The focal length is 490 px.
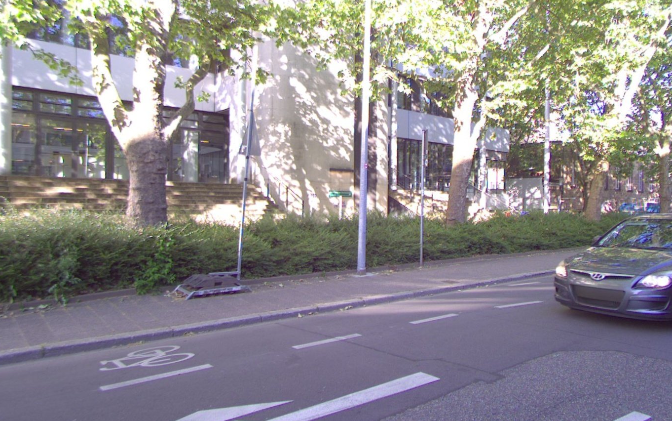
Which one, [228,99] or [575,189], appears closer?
[228,99]

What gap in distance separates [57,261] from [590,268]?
7559 millimetres

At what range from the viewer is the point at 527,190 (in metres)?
45.5

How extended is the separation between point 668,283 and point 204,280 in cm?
651

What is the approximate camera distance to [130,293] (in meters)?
7.77

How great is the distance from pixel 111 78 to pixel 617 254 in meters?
8.78

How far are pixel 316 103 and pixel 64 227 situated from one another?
1344 cm

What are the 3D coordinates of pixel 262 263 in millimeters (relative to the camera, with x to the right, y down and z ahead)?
(-1402, 968, 9394)

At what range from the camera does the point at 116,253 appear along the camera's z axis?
25.2 feet

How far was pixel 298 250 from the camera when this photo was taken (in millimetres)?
10094

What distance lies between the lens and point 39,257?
7326 millimetres

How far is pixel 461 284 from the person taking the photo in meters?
9.77

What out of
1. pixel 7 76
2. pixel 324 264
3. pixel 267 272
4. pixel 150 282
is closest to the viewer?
pixel 150 282

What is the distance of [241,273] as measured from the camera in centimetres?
923

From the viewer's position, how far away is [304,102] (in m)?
19.5

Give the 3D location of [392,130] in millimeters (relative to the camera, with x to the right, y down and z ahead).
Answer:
(2776, -3809, 23971)

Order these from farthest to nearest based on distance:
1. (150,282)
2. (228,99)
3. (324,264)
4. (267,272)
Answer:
(228,99) > (324,264) > (267,272) > (150,282)

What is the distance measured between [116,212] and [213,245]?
5.73 feet

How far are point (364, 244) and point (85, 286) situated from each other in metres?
5.34

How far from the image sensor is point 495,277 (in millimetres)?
10580

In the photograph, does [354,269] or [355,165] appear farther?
[355,165]

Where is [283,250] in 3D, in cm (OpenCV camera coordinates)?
(-104, 77, 993)
